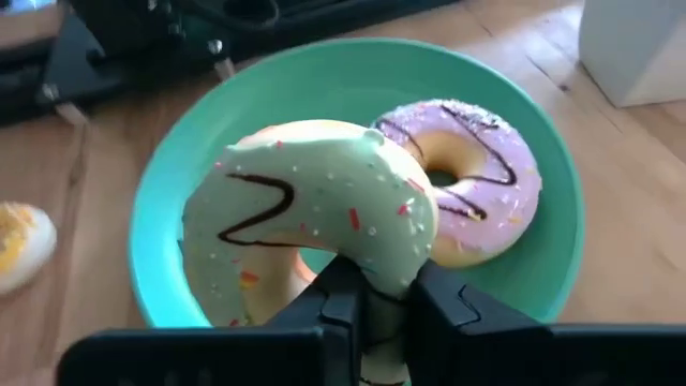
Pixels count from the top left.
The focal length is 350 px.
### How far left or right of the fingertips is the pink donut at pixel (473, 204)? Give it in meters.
Right 0.038 m

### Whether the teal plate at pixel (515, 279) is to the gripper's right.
Yes

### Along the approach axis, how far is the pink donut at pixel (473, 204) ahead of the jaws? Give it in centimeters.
3.0 cm

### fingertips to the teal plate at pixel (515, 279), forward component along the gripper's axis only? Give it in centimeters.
1.6 cm

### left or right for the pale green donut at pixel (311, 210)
Left

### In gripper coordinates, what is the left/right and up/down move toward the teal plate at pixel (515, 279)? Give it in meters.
Right 0.053 m; down 0.021 m

